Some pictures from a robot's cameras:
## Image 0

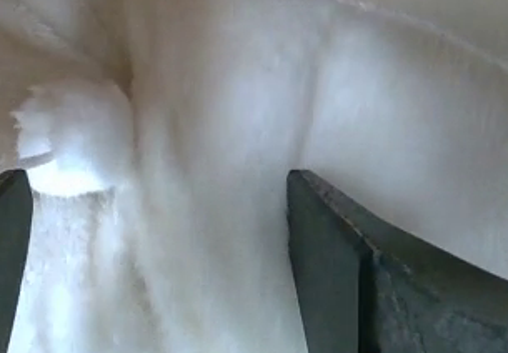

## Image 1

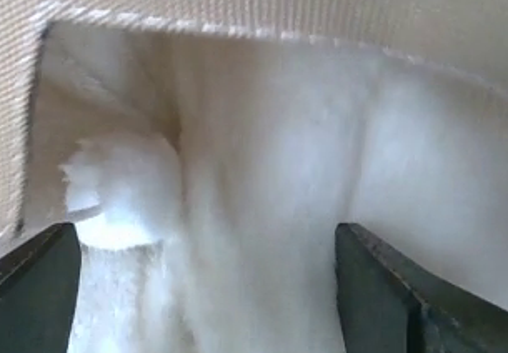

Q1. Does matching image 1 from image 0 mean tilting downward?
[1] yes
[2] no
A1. 2

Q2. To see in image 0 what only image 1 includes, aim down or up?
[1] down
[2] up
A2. 2

